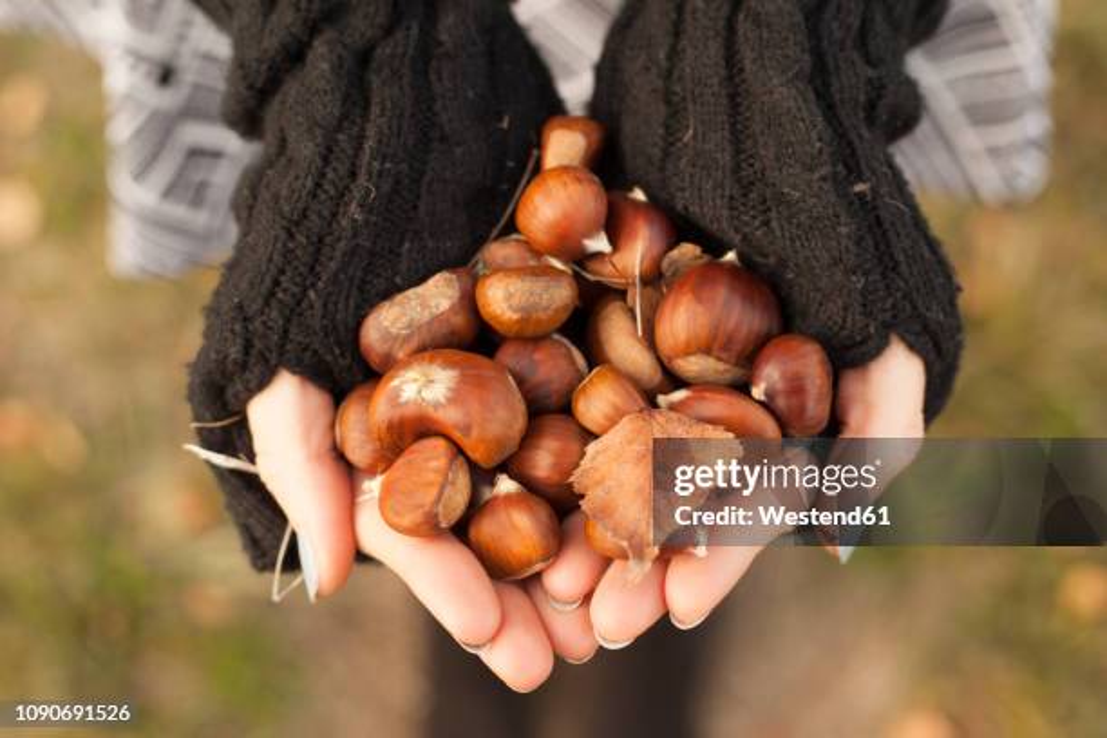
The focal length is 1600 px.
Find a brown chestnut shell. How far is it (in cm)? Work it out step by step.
Pixel: (451, 406)
Endpoints: (373, 395), (525, 415)
Apparent span = √((525 - 373)² + (415 - 395)²) = 153 px
Real span ≈ 3.7 cm
Distance from the camera = focal length · real span / apparent span = 1600 · 3.7 / 153 = 38.7 cm
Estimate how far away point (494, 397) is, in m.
0.388
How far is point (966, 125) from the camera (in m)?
0.494
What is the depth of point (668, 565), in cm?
38.7
